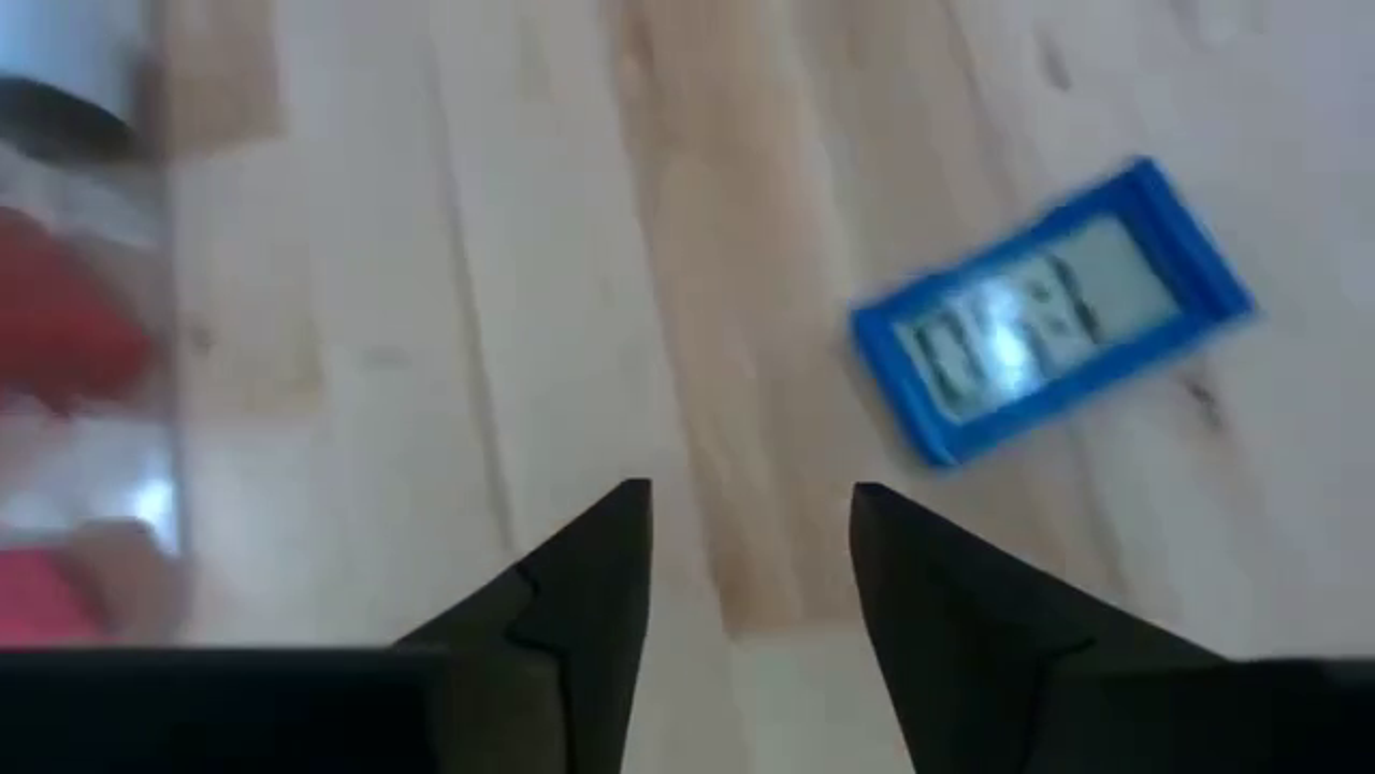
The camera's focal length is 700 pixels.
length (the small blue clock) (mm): 61
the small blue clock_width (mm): 31
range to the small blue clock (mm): 128
